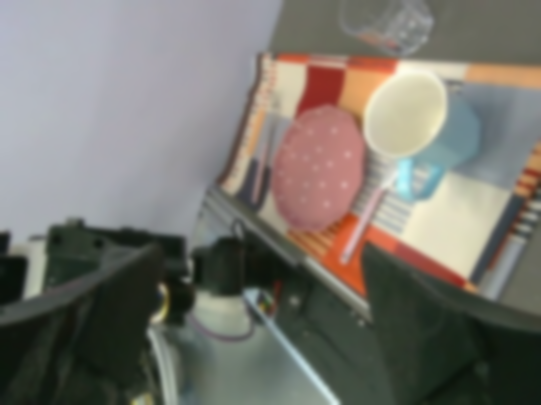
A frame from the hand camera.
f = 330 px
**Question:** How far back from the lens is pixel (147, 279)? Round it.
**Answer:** 13cm

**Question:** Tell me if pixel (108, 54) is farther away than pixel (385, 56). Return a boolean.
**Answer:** True

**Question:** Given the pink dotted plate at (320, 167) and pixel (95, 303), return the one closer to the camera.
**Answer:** Pixel (95, 303)

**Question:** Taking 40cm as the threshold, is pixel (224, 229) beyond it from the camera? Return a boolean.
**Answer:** True

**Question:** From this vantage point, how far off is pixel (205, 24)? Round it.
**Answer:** 65cm

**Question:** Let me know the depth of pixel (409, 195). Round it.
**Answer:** 30cm

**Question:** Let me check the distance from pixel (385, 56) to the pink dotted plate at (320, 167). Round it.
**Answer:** 18cm

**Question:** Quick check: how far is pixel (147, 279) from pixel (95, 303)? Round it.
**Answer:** 4cm

